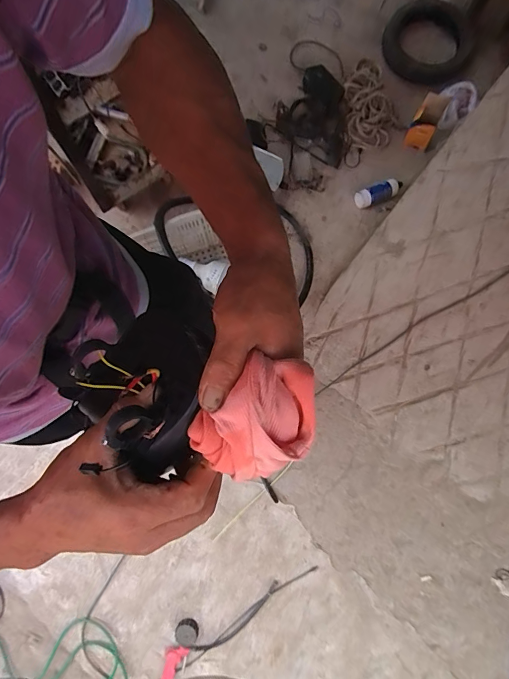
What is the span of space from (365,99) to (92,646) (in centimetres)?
220.0

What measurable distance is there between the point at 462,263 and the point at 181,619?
1.496 meters

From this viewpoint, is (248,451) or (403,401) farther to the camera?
(403,401)

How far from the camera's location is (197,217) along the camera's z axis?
4.084 ft

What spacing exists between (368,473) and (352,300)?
0.587 m

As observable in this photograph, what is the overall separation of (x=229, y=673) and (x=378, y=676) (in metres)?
0.457

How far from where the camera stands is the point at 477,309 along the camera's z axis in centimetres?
134.7

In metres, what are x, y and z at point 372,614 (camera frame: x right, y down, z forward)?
(0.364, 0.852, 1.177)

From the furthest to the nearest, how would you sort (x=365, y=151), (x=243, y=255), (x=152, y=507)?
(x=365, y=151)
(x=243, y=255)
(x=152, y=507)

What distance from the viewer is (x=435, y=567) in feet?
3.970

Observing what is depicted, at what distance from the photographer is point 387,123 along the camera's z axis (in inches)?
62.70

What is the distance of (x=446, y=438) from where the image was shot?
130.3cm

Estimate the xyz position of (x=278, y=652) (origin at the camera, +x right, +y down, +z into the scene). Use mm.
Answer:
(75, 967, 1172)

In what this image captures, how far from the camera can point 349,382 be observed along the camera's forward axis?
1.354 meters

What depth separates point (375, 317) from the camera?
1353 mm

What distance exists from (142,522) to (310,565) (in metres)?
1.158

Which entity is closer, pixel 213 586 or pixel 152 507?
pixel 152 507

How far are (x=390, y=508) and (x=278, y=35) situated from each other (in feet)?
6.343

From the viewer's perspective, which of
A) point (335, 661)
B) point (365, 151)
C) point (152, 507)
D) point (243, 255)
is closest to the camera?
point (152, 507)

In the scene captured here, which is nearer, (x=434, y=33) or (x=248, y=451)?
(x=248, y=451)

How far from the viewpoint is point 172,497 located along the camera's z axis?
0.252m

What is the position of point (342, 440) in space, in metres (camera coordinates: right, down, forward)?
(0.303, 0.347, 1.327)

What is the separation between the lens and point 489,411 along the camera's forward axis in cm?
129.7
